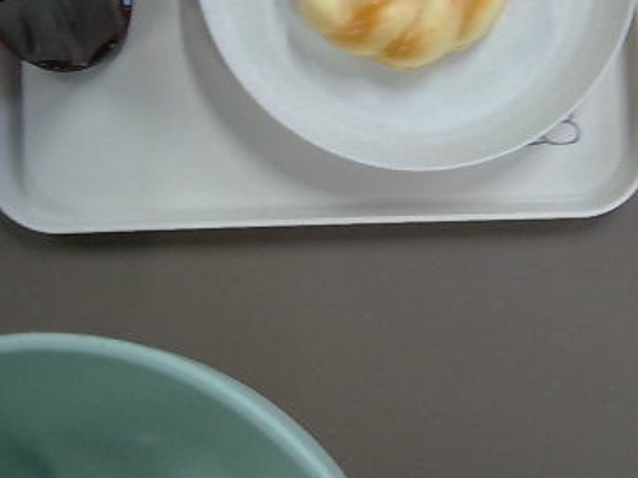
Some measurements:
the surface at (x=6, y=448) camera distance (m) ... 0.179
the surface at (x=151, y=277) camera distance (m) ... 0.382
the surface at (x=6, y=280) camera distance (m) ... 0.383
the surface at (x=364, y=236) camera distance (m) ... 0.383
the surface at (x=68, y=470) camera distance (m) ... 0.187
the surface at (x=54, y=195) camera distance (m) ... 0.382
